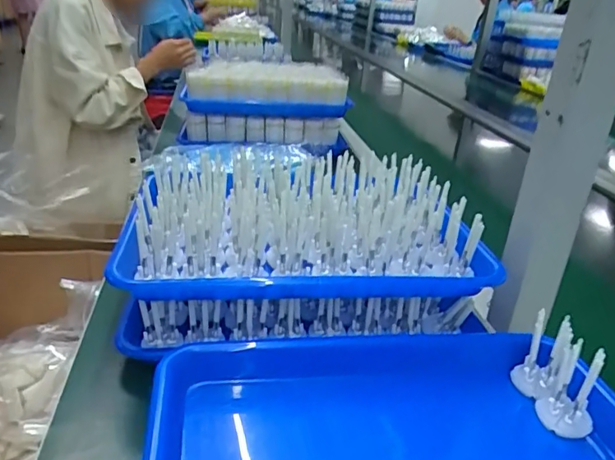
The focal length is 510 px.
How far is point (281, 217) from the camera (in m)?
0.457
